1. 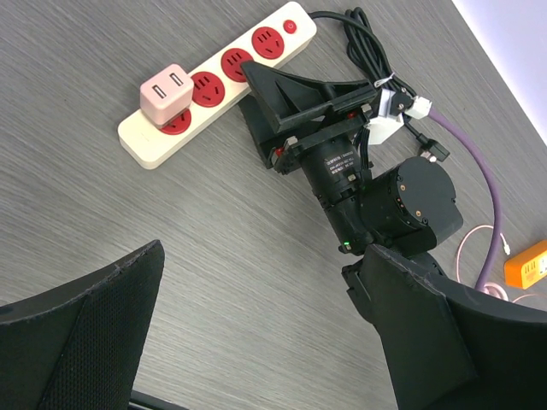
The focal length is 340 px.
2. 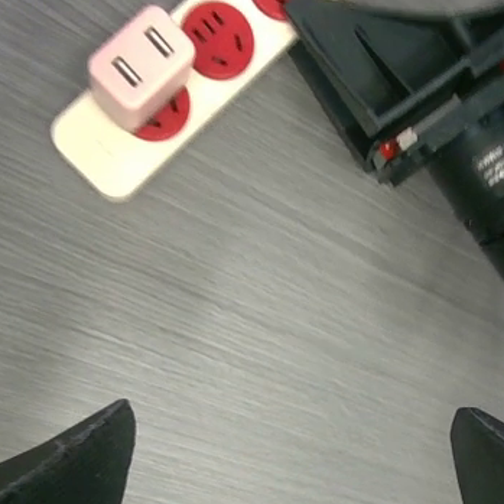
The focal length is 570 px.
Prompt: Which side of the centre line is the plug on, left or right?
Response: left

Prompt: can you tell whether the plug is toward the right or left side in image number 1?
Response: left

